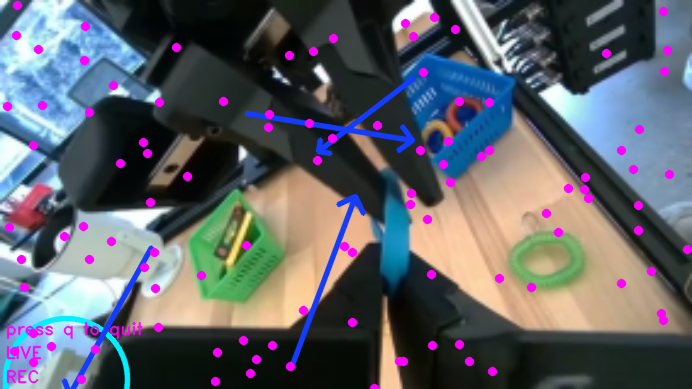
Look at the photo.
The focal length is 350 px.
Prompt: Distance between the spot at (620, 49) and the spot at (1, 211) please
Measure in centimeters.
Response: 370.0 centimetres

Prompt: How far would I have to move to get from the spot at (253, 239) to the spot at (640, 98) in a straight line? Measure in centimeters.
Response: 136.0 centimetres

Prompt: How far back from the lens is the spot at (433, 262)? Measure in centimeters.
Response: 33.9 centimetres

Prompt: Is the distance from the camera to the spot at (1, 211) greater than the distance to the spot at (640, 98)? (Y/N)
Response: Y

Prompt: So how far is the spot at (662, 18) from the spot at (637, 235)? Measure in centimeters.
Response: 156.6 centimetres

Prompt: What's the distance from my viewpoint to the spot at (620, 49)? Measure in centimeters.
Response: 50.9 centimetres

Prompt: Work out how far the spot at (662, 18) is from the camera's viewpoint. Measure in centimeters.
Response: 128.6 centimetres

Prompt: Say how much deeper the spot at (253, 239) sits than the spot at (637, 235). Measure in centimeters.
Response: 21.2 centimetres

